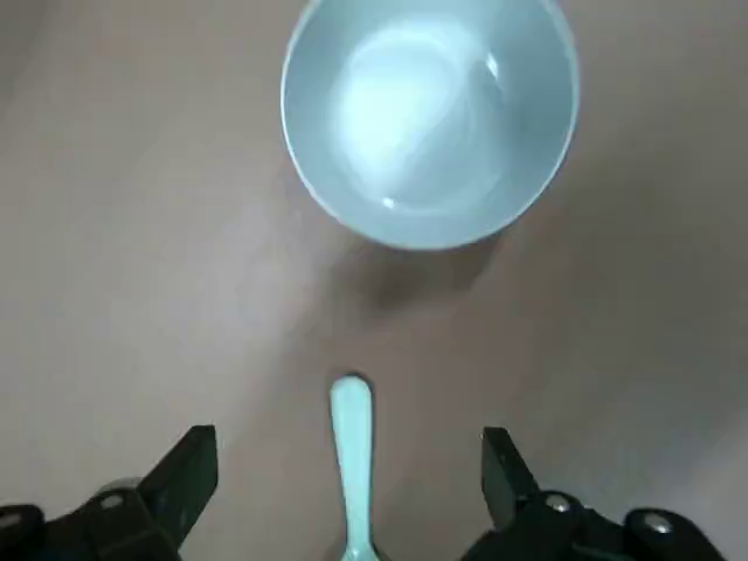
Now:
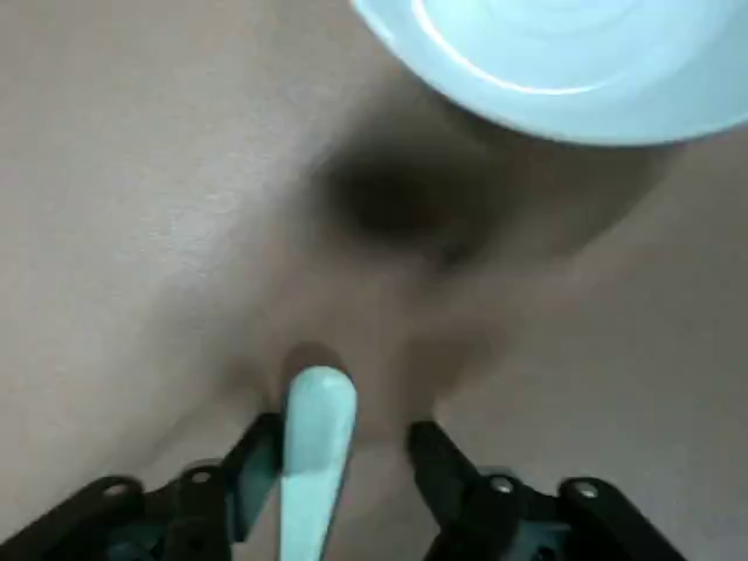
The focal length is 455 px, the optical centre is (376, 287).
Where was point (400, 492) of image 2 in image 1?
[404, 440]
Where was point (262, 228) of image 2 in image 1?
[293, 303]
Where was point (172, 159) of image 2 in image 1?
[237, 276]
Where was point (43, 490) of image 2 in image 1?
hidden
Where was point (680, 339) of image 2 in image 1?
[537, 315]
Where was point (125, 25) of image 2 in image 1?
[201, 211]
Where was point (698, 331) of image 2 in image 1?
[545, 309]
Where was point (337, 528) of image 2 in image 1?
[371, 472]
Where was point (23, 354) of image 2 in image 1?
[167, 404]
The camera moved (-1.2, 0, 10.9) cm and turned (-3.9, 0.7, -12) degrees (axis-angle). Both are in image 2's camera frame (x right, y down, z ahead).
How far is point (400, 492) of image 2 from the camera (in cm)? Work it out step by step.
Same point in image 1: (404, 440)
Lens distortion: small
Without the rotation = (404, 440) rotated by (3.9, -0.7, 12) degrees = (369, 408)
Shift in y = 408 − 492 = -84 px
Pixels from centre = 408 − 287 = 121 px
Depth = (focal length × move down − pixels from centre × move ahead) / shift = (455 × 0 − 121 × 10.9) / (-84) = (0 − 1318.9) / (-84) = -1318.9 / (-84) = 15.7 cm
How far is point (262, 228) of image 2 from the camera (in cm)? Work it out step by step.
Same point in image 1: (293, 303)
Lens distortion: small
Without the rotation = (293, 303) rotated by (3.9, -0.7, 12) degrees = (289, 254)
Shift in x = 289 − 262 = 27 px
Pixels from centre = 289 − 376 = -87 px
Depth = (focal length × move right − pixels from centre × move ahead) / shift = (455 × (-1.2) − (-87) × 10.9) / 27 = (-546 − (-948.3)) / 27 = 402.3 / 27 = 14.9 cm
